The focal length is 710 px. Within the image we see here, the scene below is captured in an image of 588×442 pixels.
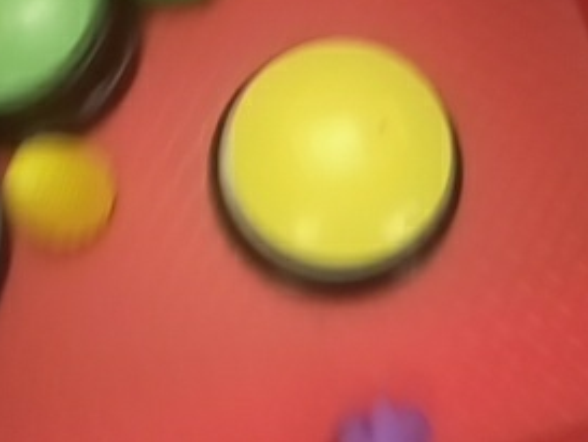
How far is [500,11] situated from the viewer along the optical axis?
27.2cm

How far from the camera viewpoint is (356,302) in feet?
0.812

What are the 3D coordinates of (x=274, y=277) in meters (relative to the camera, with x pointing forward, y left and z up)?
(0.250, 0.007, -0.019)

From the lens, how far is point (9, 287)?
0.254 m

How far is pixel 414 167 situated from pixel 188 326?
0.096 meters

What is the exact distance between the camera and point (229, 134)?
0.227 metres

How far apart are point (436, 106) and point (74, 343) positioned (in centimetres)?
14.7

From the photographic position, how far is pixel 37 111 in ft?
0.819

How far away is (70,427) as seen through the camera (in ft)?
0.795

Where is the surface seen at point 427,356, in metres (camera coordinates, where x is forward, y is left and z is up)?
(0.243, -0.046, -0.047)

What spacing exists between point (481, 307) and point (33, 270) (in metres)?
0.159

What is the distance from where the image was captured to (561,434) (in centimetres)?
23.6

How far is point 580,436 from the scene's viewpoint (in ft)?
0.767

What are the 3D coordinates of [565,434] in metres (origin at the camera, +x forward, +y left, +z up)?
(0.235, -0.094, -0.073)

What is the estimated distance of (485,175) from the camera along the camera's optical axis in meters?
0.257

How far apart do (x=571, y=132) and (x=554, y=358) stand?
8.5cm

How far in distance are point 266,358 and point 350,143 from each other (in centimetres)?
8.0

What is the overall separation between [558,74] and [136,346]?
7.28 inches
